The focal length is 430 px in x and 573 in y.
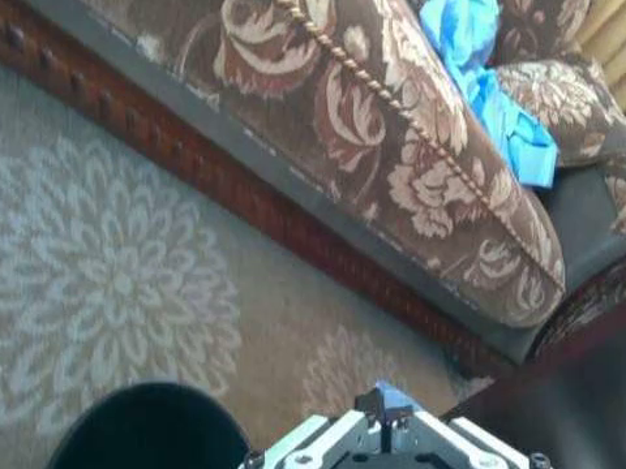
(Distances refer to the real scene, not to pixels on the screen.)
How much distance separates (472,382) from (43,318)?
4.070 feet

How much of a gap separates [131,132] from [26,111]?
17.4cm

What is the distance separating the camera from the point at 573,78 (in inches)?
47.43

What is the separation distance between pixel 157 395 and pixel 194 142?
1.393 feet

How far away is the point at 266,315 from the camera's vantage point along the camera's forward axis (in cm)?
92.9

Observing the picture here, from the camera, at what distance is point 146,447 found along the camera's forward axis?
50.4 centimetres

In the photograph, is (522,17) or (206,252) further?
(522,17)

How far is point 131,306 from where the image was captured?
29.11 inches

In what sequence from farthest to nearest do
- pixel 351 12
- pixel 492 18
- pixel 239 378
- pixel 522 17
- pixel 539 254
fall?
pixel 522 17, pixel 492 18, pixel 539 254, pixel 239 378, pixel 351 12

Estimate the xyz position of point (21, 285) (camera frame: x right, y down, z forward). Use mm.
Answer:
(-411, 57, 648)

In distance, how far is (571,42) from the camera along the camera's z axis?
1.394 metres

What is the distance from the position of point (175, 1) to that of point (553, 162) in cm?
88.9

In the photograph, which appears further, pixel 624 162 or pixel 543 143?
pixel 624 162

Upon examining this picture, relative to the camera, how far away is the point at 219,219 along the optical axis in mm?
960

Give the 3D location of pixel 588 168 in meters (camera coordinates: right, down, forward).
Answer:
(0.778, -0.141, 1.127)

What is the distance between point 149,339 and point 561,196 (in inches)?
42.91

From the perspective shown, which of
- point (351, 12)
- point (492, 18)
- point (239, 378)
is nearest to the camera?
point (351, 12)

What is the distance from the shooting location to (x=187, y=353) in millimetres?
768

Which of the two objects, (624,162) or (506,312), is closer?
(506,312)

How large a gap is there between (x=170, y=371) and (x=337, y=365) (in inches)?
16.10

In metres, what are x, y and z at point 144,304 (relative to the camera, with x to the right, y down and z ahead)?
(-0.286, 0.091, 0.757)

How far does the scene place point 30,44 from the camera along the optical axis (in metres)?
0.672

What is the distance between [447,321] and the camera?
3.839 ft
